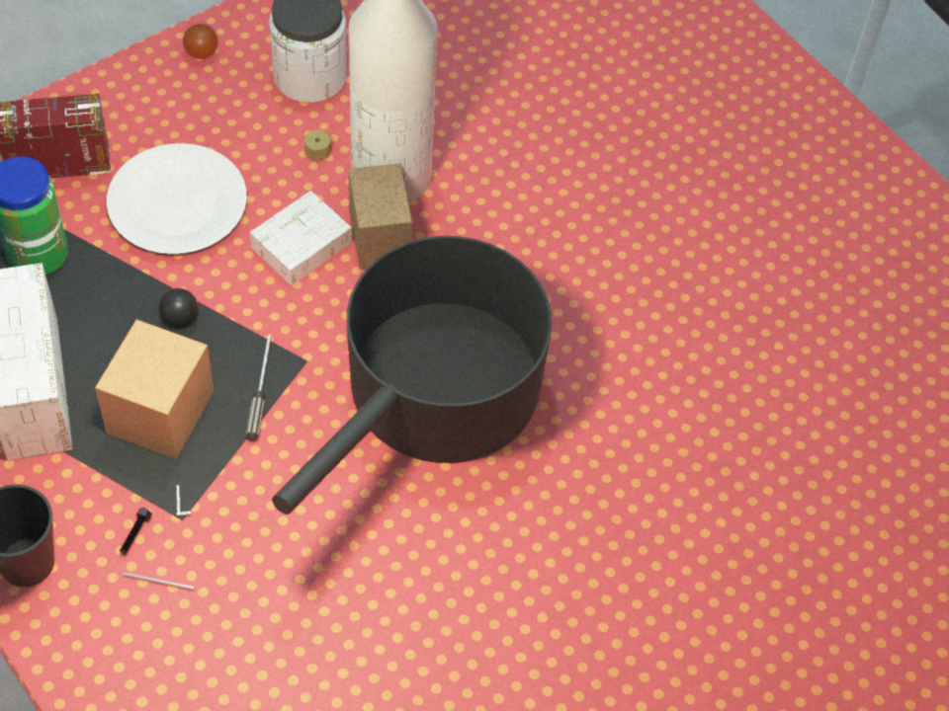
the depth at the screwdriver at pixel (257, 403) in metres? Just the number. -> 1.80
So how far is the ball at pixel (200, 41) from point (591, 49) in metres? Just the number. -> 0.45
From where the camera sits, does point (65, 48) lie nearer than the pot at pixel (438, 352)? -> no
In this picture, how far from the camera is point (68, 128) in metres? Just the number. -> 1.90
